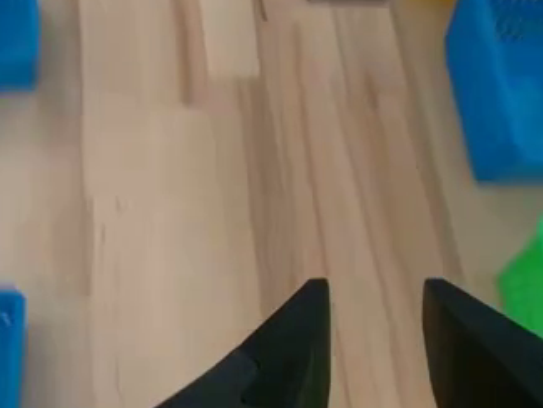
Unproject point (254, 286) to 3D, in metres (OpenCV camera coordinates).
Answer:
(-0.010, 0.058, 0.384)

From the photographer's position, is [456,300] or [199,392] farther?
[456,300]

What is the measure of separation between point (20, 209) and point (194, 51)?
0.176 meters

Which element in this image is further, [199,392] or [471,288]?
[471,288]

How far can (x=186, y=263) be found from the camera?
0.383 m

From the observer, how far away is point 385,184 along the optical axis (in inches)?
16.86

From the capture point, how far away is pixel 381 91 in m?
0.459

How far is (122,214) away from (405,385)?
0.230m

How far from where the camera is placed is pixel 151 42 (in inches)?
17.34

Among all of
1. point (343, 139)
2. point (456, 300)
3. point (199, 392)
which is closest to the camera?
point (199, 392)

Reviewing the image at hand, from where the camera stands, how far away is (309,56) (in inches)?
18.10

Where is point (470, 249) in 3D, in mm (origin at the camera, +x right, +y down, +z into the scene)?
(97, 22, 257)

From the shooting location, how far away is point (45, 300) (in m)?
0.363

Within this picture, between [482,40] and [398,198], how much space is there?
0.197m

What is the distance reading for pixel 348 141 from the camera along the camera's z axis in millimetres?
437

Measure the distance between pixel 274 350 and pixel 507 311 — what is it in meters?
0.201

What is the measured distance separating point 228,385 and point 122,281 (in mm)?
323

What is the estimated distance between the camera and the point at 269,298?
383 mm

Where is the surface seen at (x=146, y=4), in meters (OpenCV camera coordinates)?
(-0.099, -0.161, 0.452)

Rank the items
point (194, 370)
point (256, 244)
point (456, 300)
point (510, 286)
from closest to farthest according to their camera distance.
point (456, 300), point (510, 286), point (194, 370), point (256, 244)

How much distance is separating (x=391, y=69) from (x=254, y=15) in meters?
0.126

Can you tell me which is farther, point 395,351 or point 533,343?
point 395,351

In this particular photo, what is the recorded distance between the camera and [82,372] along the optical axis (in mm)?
351
